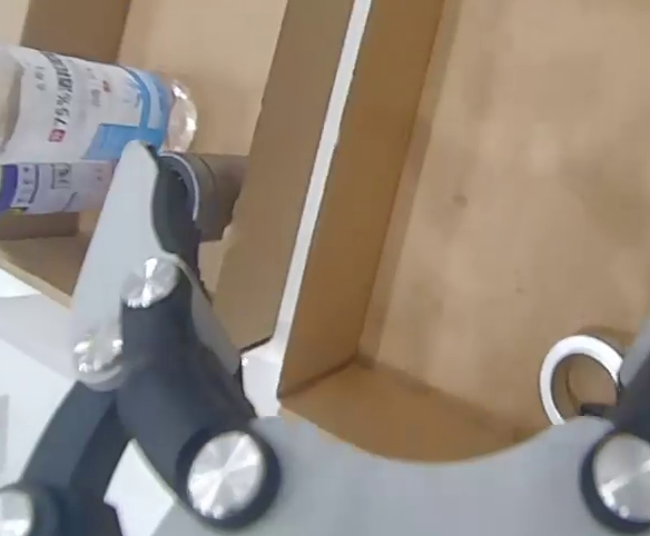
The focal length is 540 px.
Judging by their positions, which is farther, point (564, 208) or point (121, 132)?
point (121, 132)

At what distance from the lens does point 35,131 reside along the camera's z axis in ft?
0.985

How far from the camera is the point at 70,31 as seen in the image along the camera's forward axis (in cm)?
39.6

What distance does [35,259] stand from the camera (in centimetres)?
40.4

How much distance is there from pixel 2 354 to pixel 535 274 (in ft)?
1.106

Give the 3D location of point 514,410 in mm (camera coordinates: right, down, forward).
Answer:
(98, 74, 287)

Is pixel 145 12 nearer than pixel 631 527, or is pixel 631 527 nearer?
pixel 631 527

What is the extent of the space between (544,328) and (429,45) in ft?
0.538

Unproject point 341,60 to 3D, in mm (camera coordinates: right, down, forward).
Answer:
(7, -125, 318)

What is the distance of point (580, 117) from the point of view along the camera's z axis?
0.244 m

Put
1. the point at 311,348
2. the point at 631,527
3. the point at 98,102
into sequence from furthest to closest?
the point at 98,102 → the point at 311,348 → the point at 631,527

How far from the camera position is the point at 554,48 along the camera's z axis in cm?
24.5

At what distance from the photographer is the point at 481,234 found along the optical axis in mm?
283

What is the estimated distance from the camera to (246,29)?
1.155 feet

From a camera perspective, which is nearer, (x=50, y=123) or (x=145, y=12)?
(x=50, y=123)

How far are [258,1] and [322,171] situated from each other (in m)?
0.127

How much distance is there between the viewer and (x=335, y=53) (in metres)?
0.311

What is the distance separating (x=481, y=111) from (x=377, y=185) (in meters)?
0.069

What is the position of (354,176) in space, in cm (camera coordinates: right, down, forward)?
(1.4, -4.5, 27.1)

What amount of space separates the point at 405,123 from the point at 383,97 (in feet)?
0.099

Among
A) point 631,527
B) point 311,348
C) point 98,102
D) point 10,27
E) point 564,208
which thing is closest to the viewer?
point 631,527

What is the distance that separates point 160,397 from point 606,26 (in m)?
0.255

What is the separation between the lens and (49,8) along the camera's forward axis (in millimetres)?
380
